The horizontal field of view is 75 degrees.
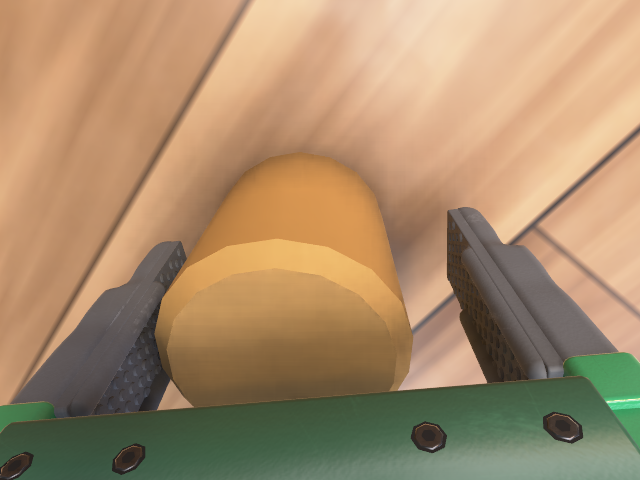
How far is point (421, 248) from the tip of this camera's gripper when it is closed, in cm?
5.4

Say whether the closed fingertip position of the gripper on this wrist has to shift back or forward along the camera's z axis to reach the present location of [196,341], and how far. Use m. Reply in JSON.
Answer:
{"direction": "back", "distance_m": 0.048}

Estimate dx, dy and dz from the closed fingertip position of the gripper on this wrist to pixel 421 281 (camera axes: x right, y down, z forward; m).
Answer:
(0.048, 0.012, 0.036)

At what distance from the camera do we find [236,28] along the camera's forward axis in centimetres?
14.4

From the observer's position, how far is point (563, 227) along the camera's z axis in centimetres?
17.5

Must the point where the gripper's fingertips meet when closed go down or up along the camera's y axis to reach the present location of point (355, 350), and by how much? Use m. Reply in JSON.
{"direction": "down", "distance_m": 0.021}

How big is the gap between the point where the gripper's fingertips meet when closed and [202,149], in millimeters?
63

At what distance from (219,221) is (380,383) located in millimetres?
64

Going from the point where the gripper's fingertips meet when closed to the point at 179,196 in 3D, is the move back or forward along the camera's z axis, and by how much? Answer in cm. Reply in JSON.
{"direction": "forward", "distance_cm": 2.0}

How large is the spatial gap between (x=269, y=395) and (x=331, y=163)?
0.086 metres

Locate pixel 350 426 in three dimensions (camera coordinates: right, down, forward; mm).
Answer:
(4, 27, 60)

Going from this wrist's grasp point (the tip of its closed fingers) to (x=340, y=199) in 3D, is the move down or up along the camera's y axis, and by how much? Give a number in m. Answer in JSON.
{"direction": "up", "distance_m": 0.019}

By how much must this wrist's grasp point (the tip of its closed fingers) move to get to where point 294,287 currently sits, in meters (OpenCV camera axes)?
(-0.005, 0.004, -0.057)

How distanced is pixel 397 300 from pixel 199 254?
5.1 cm

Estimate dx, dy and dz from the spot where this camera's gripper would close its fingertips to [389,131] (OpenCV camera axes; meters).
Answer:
(0.028, -0.048, 0.005)

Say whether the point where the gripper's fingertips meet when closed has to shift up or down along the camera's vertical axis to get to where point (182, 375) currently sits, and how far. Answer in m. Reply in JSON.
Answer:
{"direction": "down", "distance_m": 0.029}

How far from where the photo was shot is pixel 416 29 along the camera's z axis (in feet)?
0.467

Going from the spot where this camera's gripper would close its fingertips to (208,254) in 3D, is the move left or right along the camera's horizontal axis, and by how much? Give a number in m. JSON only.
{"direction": "left", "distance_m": 0.026}

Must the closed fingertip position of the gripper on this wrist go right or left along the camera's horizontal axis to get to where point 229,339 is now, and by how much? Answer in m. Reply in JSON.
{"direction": "left", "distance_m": 0.021}

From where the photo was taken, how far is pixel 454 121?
0.513 feet
